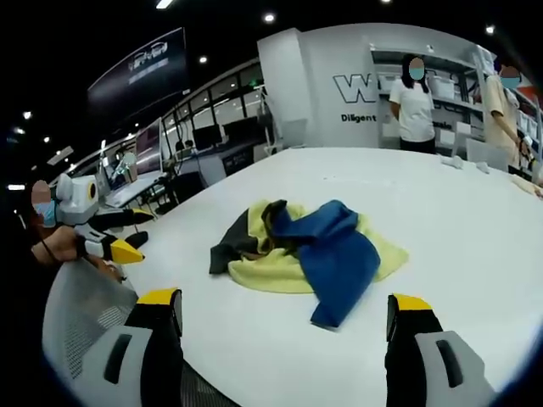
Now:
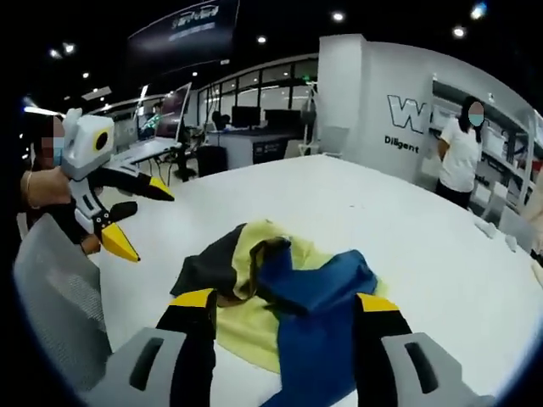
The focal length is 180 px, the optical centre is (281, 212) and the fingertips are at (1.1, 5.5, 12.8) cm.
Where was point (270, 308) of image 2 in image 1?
[288, 253]
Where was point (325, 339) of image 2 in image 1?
[337, 257]
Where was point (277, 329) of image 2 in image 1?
[299, 262]
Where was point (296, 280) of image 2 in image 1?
[298, 223]
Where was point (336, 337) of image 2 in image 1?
[343, 252]
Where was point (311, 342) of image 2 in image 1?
[327, 262]
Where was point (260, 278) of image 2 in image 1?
[274, 233]
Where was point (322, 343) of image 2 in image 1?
[336, 260]
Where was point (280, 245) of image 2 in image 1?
[280, 204]
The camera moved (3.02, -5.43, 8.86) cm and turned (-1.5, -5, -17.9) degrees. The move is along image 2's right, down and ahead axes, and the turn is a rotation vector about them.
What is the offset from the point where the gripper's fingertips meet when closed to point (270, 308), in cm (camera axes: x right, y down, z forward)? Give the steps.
Same point in image 1: (288, 253)
Lens distortion: too large to triangulate
Depth ~ 19.2 cm
Right of the camera ~ -1.3 cm
Down from the camera ~ 11.4 cm
From the fingertips = (right, down, depth) - fingertips = (-1.3, 11.4, 19.2) - (1.1, 5.5, 12.8) = (-2.4, 5.9, 6.4) cm
Would closing now pinch that exact spot? no
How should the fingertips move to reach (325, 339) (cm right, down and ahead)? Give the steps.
Same point in image 1: (337, 257)
Lens distortion: too large to triangulate
Depth ~ 15.7 cm
Right of the camera ~ 4.8 cm
Down from the camera ~ 14.0 cm
From the fingertips = (right, down, depth) - fingertips = (4.8, 14.0, 15.7) - (1.1, 5.5, 12.8) = (3.7, 8.5, 2.9) cm
Would closing now pinch that exact spot? no
